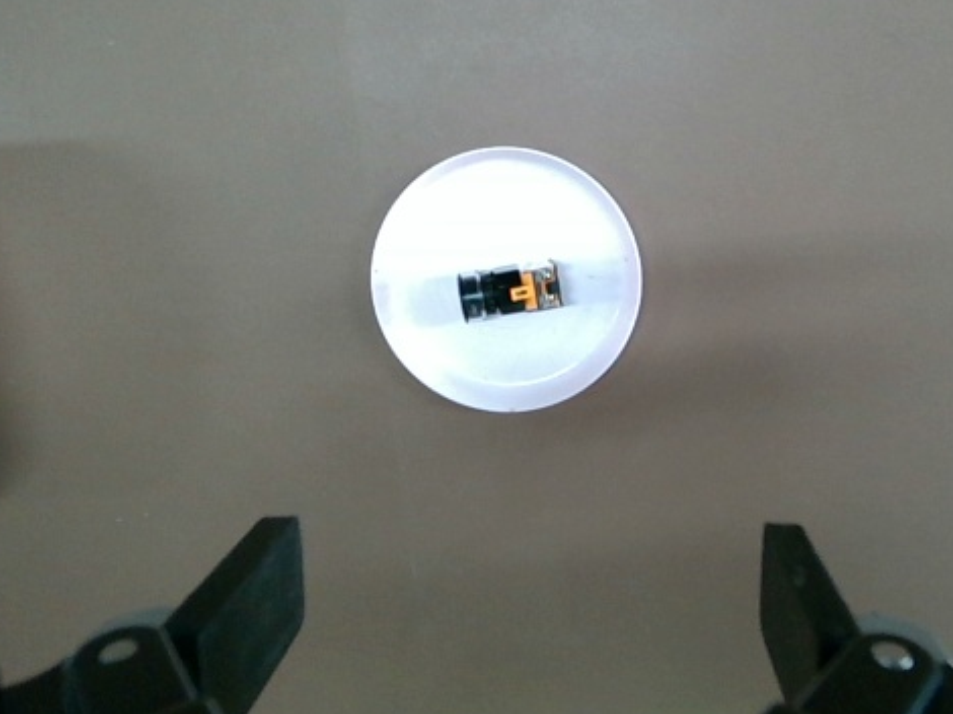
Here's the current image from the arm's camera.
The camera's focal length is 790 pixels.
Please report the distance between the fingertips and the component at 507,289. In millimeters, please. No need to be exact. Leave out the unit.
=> 368
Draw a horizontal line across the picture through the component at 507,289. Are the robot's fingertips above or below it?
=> below
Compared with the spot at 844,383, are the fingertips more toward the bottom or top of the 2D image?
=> bottom
